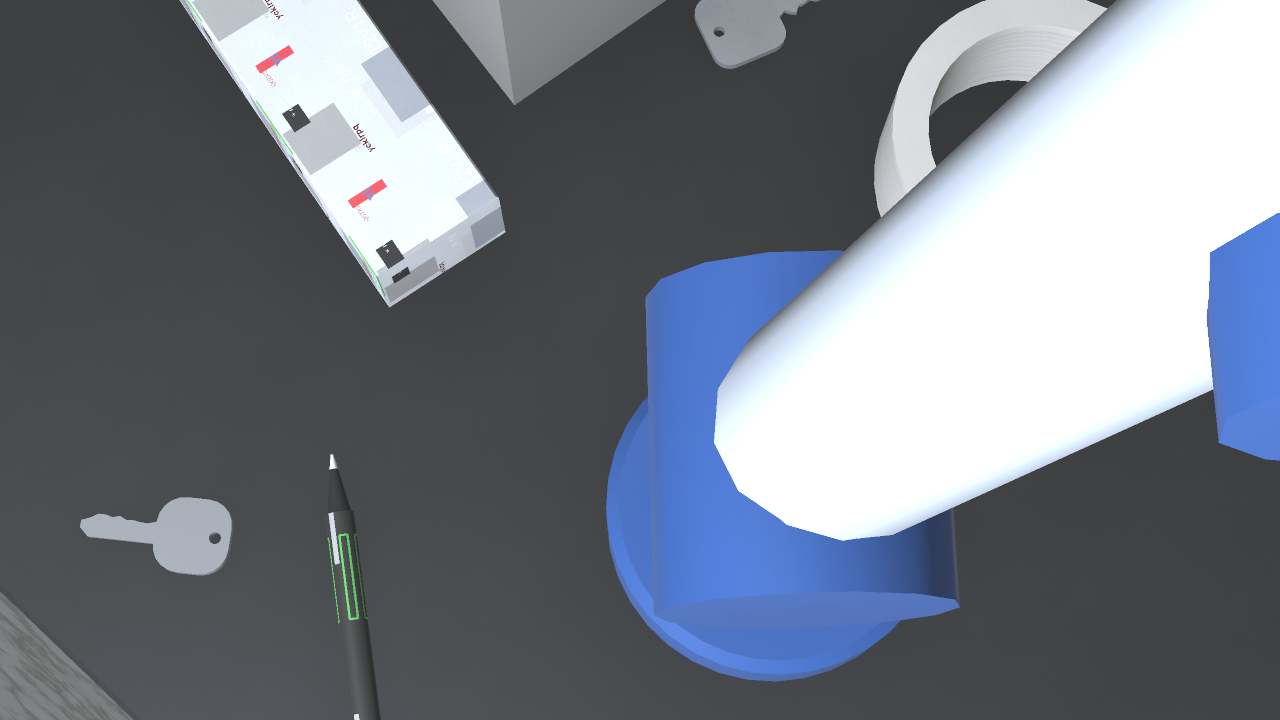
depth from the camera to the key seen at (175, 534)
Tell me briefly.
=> About 64.6 centimeters from the camera.
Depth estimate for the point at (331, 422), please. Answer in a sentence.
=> It's roughly 65.9 centimeters from the lens.
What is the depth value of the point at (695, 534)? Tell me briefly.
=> 50.2 centimeters from the camera.
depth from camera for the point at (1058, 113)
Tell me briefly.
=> Around 30.5 centimeters.
